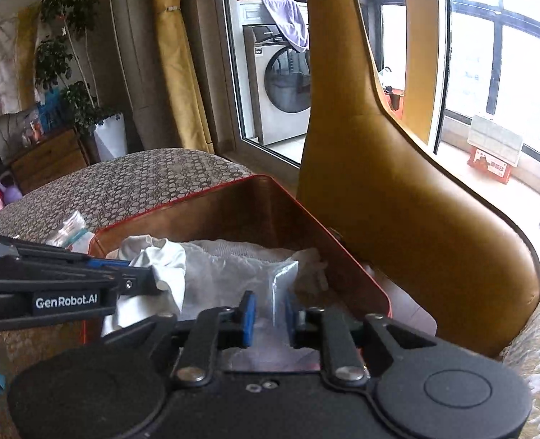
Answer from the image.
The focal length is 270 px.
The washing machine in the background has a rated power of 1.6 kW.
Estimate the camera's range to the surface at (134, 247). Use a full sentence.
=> The camera is separated from the surface at (134, 247) by 18.5 centimetres.
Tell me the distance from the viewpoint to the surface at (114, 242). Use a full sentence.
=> As far as I can tell, the surface at (114, 242) is 21.6 centimetres from the camera.
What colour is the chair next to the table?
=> The chair is a golden brown colour.
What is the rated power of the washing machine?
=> 1.6 kW
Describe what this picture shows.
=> A robot gripper reaches into an open box of crumpled, pale, see-through material on a speckled table, with a leather-like chair beside it and a washing machine and a potted plant in the background.
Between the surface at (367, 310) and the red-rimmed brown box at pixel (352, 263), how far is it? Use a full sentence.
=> From the red-rimmed brown box at pixel (352, 263) to the surface at (367, 310) it is 3.2 centimetres.
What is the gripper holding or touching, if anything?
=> The gripper on the left is touching a crumpled white item that looks like tissue or thin plastic.
